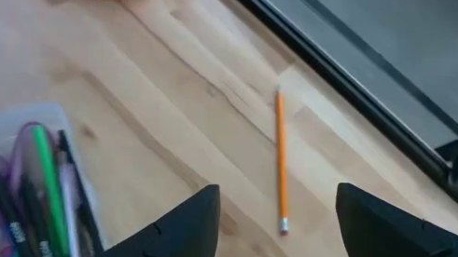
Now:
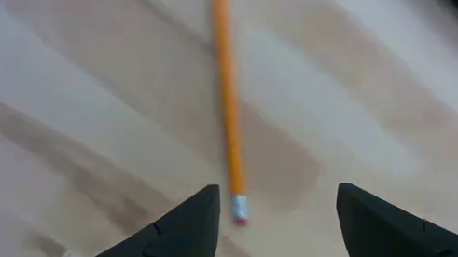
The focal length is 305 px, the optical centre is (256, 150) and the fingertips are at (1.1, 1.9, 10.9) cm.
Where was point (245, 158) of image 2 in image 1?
[288, 198]
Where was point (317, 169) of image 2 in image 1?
[328, 213]
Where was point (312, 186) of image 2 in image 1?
[326, 220]
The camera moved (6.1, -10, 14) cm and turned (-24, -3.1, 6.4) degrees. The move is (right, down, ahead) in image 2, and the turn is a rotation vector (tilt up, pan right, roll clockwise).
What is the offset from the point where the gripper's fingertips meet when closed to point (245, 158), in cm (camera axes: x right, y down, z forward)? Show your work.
In image 1: (288, 198)
Lens distortion: small
Corrected for the turn = (288, 198) rotated by (24, 3.1, -6.4) degrees = (304, 63)
Disparity in y = 63 − 158 = -95 px
Pixels from centre = 63 − 150 = -87 px
Depth = (focal length × move down − pixels from centre × move ahead) / disparity = (305 × (-10) − (-87) × 14) / (-95) = (-3050 − (-1218)) / (-95) = -1832 / (-95) = 19.3 cm
Right of the camera = (x − centre x) × depth / focal length = (245 − 256) × 19.3 / 305 = -0.7 cm
Down from the camera = (y − centre y) × depth / focal length = (158 − 150) × 19.3 / 305 = 0.5 cm
From the fingertips = (right, down, depth) − fingertips = (-0.7, 0.5, 19.3) − (1.1, 1.9, 10.9) = (-1.8, -1.4, 8.4) cm
Would the fingertips close on that exact spot? no
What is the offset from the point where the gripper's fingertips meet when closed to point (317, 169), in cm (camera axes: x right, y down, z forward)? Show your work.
In image 1: (328, 213)
Lens distortion: small
Corrected for the turn = (328, 213) rotated by (24, 3.1, -6.4) degrees = (346, 74)
Disparity in y = 74 − 169 = -95 px
Pixels from centre = 74 − 150 = -76 px
Depth = (focal length × move down − pixels from centre × move ahead) / disparity = (305 × (-10) − (-76) × 14) / (-95) = (-3050 − (-1064)) / (-95) = -1986 / (-95) = 20.9 cm
Right of the camera = (x − centre x) × depth / focal length = (317 − 256) × 20.9 / 305 = 4.2 cm
Down from the camera = (y − centre y) × depth / focal length = (169 − 150) × 20.9 / 305 = 1.3 cm
From the fingertips = (right, down, depth) − fingertips = (4.2, 1.3, 20.9) − (1.1, 1.9, 10.9) = (3.1, -0.6, 10.0) cm
Would the fingertips close on that exact spot? no
